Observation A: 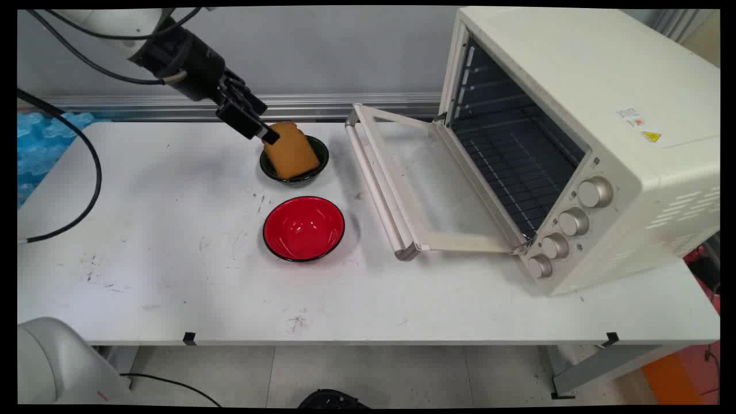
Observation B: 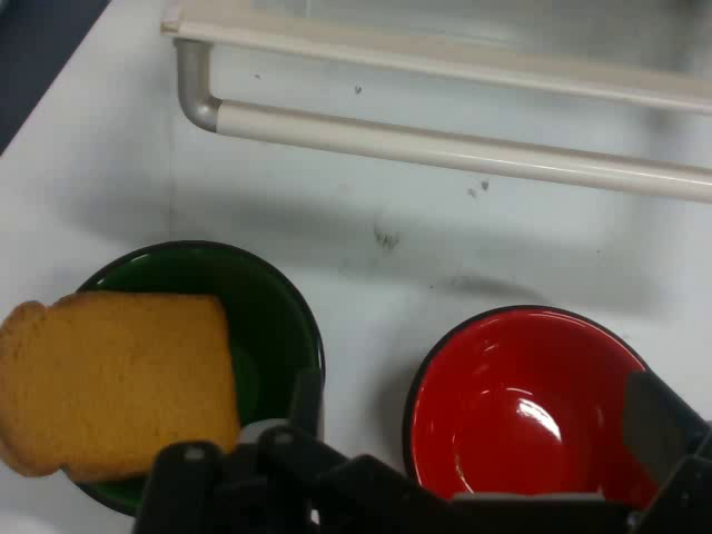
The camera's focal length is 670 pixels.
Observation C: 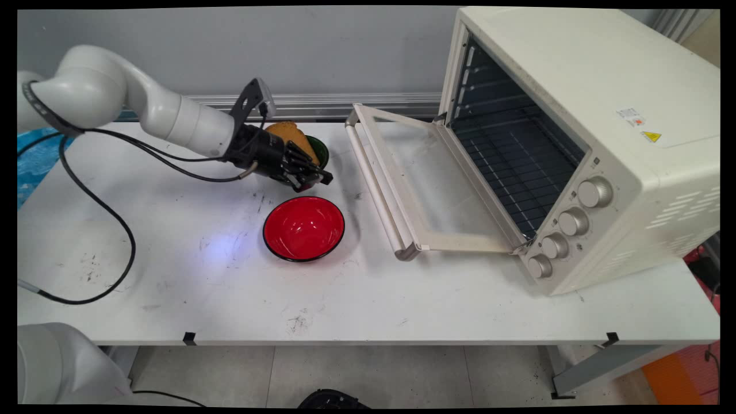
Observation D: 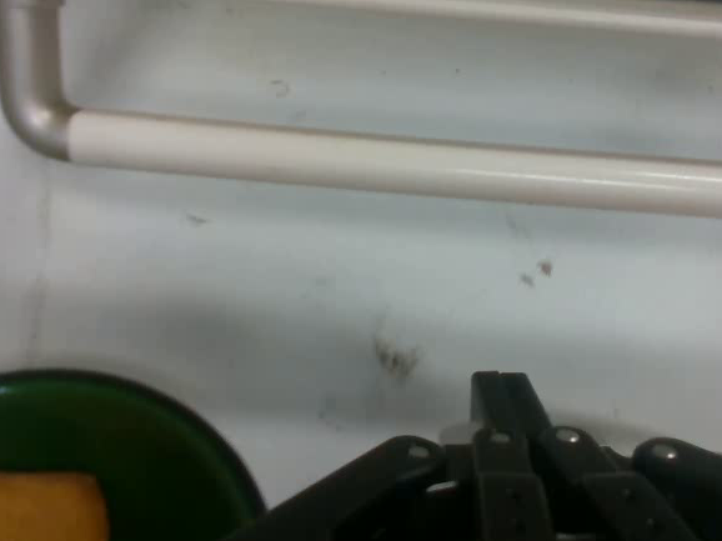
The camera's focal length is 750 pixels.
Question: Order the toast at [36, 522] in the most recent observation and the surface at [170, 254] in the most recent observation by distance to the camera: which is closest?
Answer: The nearer one is the toast at [36, 522] in the most recent observation.

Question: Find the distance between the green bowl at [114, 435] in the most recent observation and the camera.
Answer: The camera is 252 mm from the green bowl at [114, 435] in the most recent observation.

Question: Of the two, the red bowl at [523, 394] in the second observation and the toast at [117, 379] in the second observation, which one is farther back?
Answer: The red bowl is further away.

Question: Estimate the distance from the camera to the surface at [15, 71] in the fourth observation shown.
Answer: Approximately 222 mm.

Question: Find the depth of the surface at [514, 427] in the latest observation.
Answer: About 143 mm.

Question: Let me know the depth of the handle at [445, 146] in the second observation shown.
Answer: 365 mm or so.

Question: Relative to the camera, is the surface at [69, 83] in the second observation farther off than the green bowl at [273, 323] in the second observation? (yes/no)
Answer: Yes.

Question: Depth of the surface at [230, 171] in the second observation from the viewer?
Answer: The surface at [230, 171] in the second observation sits about 485 mm away.

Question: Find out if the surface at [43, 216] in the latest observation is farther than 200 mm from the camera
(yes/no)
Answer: Yes.

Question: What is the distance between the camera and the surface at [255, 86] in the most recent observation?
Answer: Its depth is about 410 mm.

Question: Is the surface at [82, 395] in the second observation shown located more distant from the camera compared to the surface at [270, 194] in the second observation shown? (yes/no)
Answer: No.

